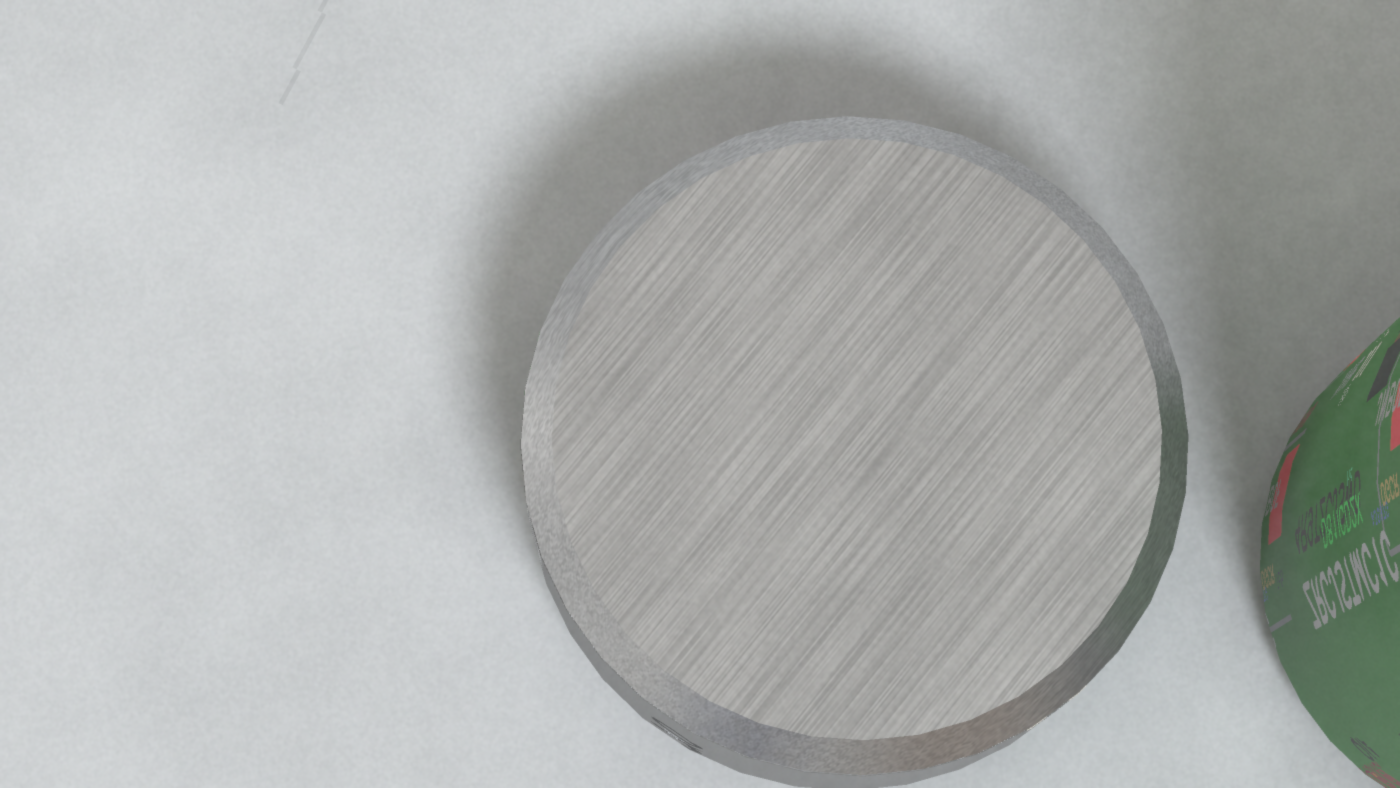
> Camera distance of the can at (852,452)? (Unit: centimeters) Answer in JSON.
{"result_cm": 42.8}
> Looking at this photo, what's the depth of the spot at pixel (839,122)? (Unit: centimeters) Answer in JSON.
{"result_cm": 43.9}
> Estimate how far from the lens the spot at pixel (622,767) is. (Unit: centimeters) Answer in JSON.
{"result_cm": 45.5}
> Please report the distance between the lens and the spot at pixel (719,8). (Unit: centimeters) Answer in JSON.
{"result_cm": 47.5}
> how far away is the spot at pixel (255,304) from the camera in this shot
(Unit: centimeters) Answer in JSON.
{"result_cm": 46.6}
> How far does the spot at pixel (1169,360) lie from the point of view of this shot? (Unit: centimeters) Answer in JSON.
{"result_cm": 43.4}
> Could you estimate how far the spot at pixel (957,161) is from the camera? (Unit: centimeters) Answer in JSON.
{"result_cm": 43.5}
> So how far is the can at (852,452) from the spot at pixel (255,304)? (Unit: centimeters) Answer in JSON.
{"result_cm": 9.1}
